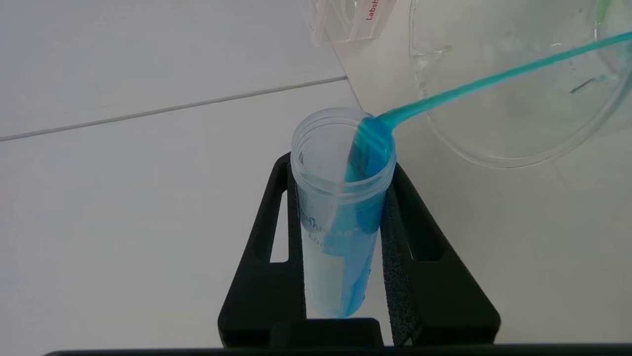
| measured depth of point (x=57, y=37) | 381 mm. |
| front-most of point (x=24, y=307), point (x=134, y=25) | Point (x=24, y=307). |
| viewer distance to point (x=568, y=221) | 214 mm. |
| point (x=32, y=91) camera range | 352 mm. |
